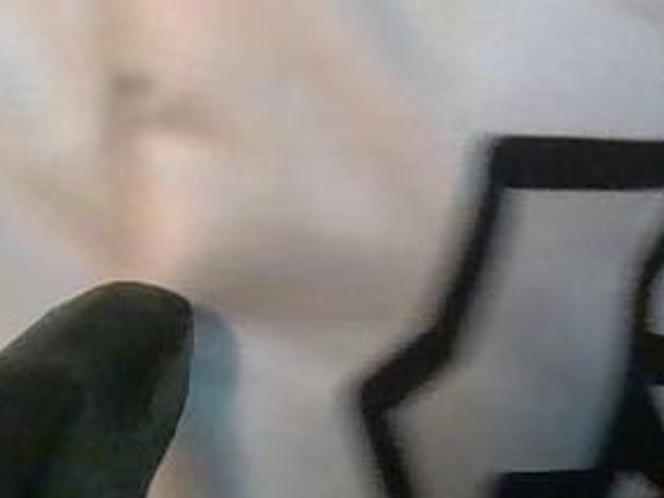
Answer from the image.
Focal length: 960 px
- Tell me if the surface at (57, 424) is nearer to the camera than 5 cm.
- Nope.
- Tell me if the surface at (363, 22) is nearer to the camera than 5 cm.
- Nope.
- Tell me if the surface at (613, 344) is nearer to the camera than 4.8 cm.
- Nope.
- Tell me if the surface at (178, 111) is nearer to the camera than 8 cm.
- Nope.
